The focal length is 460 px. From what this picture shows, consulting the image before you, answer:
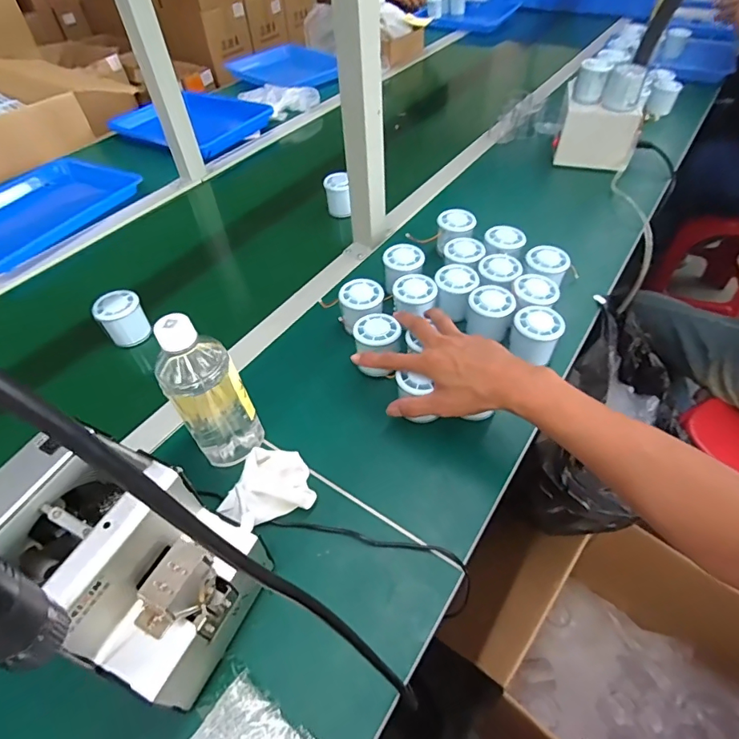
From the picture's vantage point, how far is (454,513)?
47.1cm

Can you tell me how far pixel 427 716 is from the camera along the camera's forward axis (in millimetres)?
952

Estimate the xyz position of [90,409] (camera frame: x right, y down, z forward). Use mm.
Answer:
(-375, 53, 611)

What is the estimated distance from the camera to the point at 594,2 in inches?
62.65

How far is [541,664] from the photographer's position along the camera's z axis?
0.945 m

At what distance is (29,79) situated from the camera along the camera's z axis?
1.278m

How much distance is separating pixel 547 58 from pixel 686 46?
0.859m

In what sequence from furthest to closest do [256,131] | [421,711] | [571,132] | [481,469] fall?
[256,131] → [421,711] → [571,132] → [481,469]

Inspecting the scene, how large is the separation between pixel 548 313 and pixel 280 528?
1.276ft

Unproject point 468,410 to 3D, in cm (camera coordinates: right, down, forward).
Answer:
(9.7, 4.1, 44.9)

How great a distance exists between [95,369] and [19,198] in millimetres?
576

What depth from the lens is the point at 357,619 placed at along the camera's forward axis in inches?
15.85

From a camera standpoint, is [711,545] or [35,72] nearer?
[711,545]

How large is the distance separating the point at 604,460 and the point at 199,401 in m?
0.367

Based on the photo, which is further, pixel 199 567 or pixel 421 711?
pixel 421 711

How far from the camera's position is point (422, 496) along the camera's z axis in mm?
493

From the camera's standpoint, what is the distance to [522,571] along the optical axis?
785 millimetres

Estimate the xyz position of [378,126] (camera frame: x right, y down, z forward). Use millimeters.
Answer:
(12, -330, 618)

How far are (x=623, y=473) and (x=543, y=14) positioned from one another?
2.035m

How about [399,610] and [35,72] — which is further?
[35,72]

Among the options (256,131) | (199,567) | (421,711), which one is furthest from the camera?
(256,131)

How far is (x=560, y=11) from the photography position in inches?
66.51

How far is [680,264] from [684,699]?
1.243 m
